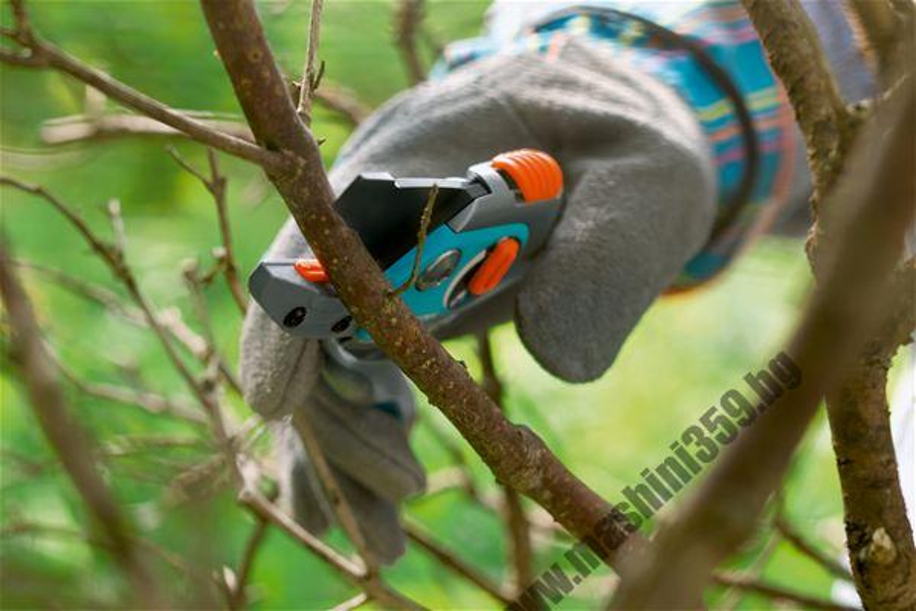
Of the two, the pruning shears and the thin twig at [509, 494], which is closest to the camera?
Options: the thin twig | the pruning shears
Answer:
the pruning shears
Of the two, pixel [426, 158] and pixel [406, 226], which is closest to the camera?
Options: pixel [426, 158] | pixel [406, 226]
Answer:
pixel [406, 226]
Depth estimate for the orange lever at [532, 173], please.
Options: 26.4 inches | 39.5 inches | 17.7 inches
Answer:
26.4 inches
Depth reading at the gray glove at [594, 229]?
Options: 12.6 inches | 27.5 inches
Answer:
27.5 inches
